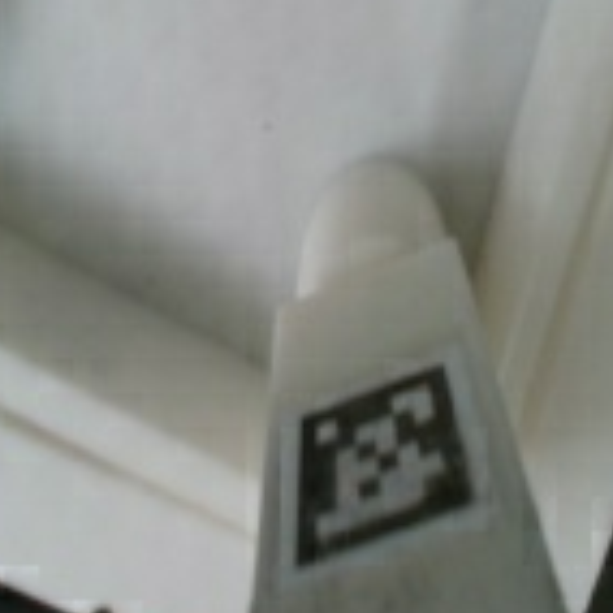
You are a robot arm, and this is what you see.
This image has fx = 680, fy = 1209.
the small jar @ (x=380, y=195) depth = No small jar visible
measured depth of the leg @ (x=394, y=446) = 8.4 centimetres
